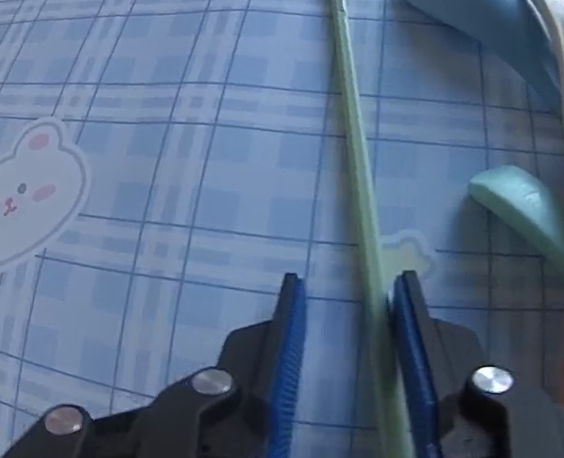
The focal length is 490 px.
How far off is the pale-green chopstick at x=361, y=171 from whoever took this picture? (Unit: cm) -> 14.5 centimetres
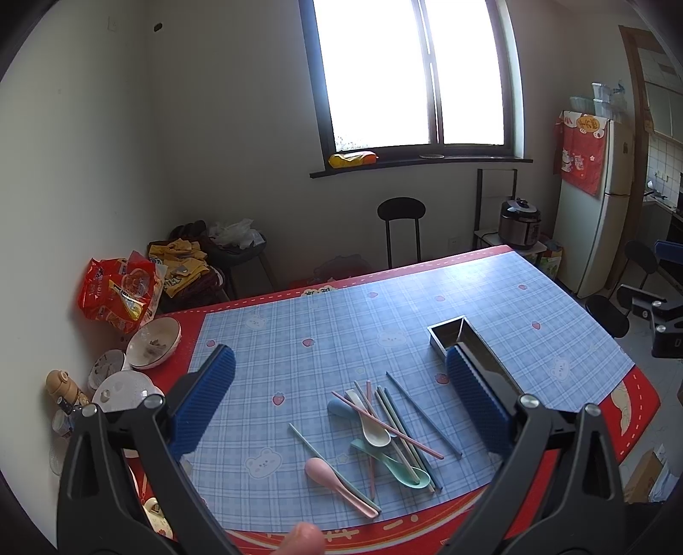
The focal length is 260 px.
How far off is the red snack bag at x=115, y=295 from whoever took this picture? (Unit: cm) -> 54.2 centimetres
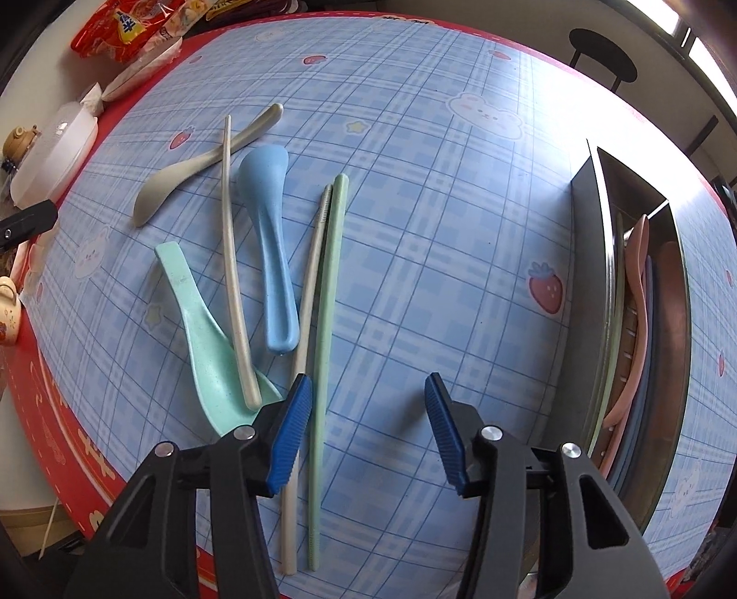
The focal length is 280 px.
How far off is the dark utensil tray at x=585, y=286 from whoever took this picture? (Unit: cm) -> 12.1 centimetres
